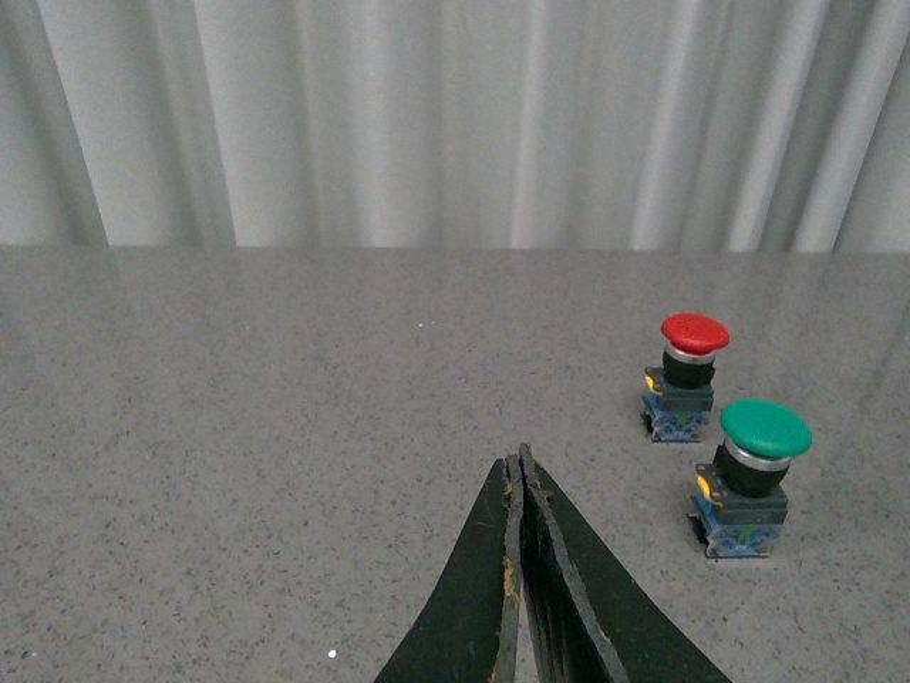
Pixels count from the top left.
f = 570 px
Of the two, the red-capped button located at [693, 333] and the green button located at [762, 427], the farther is the red-capped button.
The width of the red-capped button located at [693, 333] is 4 centimeters.
